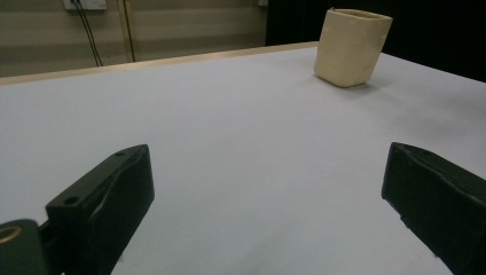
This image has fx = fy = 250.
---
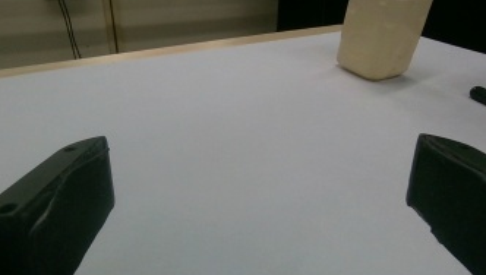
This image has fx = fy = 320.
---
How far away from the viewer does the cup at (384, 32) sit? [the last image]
15.7 inches
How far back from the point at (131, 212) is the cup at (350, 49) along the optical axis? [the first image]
11.8 inches
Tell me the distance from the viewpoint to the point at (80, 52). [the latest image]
53.5 inches
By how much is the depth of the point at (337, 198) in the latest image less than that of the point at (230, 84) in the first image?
5.8 inches
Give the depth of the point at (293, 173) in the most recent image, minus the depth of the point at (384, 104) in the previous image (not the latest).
-4.5 inches
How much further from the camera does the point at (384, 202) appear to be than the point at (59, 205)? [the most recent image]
6.9 inches
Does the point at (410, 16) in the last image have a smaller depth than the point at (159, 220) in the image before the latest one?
no
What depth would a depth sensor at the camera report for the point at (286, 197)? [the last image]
9.4 inches
